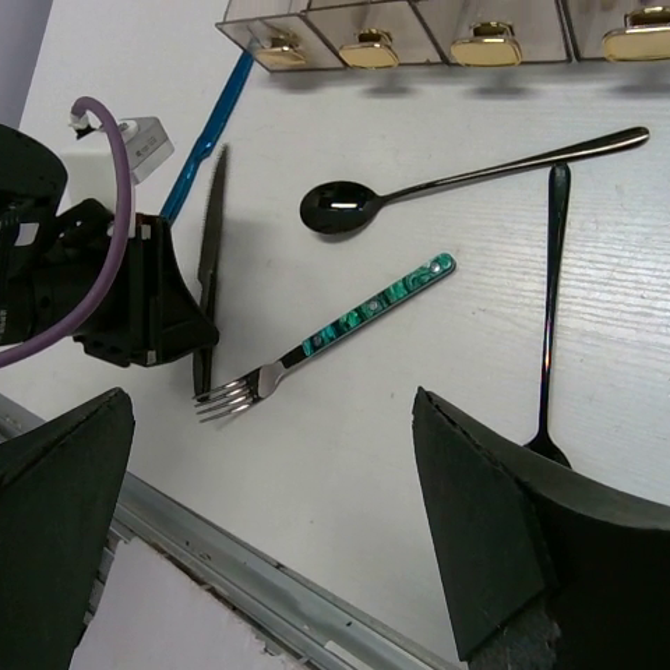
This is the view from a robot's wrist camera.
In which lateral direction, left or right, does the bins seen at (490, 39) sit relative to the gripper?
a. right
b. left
a.
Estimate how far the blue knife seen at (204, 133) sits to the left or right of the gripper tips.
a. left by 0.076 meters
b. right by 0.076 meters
a.
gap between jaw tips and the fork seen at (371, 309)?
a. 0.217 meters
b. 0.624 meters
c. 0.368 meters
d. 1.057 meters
a.
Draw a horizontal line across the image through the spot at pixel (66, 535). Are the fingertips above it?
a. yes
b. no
a.
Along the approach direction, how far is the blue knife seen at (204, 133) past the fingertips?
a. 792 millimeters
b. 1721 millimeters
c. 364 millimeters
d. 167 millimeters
c.
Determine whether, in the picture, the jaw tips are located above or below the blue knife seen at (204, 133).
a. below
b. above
a.
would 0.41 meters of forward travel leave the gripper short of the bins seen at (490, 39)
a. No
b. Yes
a.
